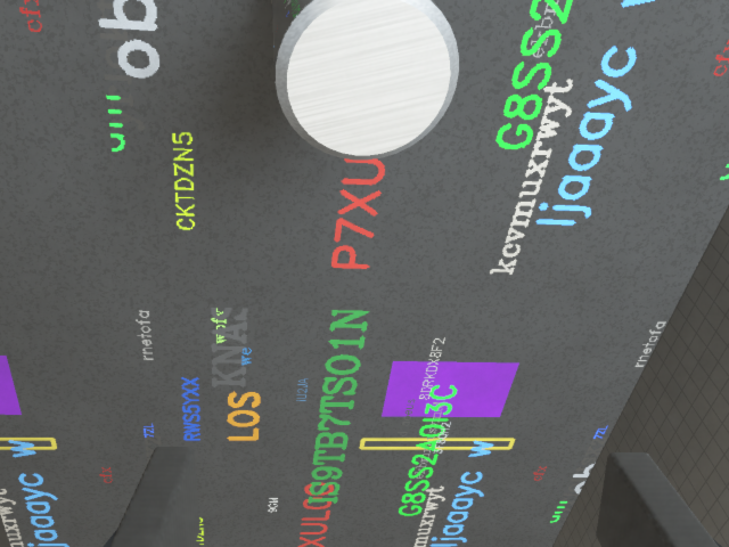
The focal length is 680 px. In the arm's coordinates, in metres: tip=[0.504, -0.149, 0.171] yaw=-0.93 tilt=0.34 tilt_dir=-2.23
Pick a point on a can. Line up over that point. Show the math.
Can: at (363, 72)
Where the gripper would land: (325, 99)
Gap right in the picture ≈ 0.014 m
Gap up in the picture ≈ 0.010 m
Picture right, in the arm's axes = (cos(yaw), sin(yaw)) = (cos(-0.93), sin(-0.93)) = (0.598, -0.802)
Picture up, in the arm's axes = (-sin(yaw), cos(yaw)) = (0.802, 0.598)
Move = gap right × picture right + gap up × picture up = 0.014 × (0.598, -0.802) + 0.010 × (0.802, 0.598) = (0.016, -0.005) m
Goal = tip + move = (0.504, -0.149) + (0.016, -0.005) = (0.520, -0.154) m
Distance to move = √(0.016² + (-0.005)²) = 0.017 m
Lined up already (within 0.02 m)? 0.017 < 0.02, so yes
